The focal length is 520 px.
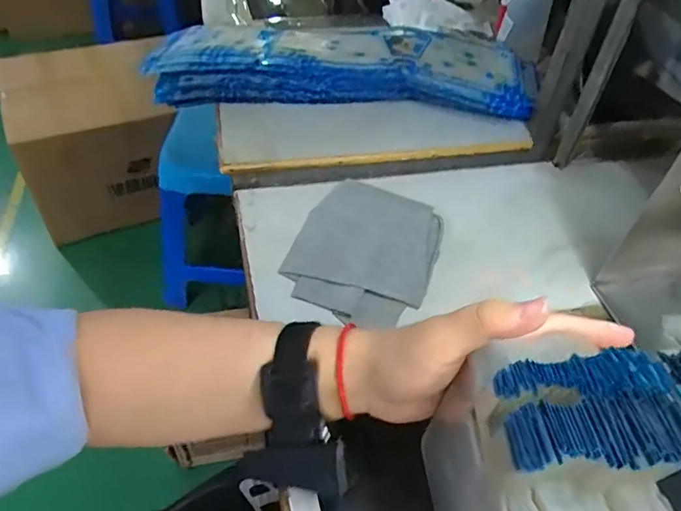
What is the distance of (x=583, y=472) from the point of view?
9.10 inches

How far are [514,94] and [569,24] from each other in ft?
0.34

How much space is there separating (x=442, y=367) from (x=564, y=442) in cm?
7.1

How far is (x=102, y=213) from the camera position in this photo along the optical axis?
1.52m

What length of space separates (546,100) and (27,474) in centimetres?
62.2

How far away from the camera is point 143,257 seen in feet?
5.67

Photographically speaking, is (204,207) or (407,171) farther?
(204,207)

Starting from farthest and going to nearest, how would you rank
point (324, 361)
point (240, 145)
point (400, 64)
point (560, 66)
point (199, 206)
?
point (199, 206), point (240, 145), point (400, 64), point (560, 66), point (324, 361)

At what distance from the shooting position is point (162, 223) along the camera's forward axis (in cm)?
162.0

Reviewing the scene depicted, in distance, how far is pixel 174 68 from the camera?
0.63 m

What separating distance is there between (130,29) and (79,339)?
1.86m

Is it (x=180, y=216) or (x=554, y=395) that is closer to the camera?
(x=554, y=395)

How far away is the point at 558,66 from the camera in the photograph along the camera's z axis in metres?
0.59

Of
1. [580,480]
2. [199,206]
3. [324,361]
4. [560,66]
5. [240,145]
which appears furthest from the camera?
[199,206]

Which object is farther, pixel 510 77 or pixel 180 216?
pixel 180 216

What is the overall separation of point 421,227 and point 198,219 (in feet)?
4.00

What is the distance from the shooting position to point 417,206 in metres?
0.53

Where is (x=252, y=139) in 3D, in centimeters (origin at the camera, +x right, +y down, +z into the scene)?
(-12.5, -16.4, 73.2)

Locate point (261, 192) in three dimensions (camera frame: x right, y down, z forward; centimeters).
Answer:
(-8.3, -6.6, 54.3)

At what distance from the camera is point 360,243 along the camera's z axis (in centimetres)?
48.8

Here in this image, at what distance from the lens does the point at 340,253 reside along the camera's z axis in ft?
1.57

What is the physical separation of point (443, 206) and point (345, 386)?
0.957 ft

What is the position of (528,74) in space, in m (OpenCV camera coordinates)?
(0.251, -0.242, 0.691)
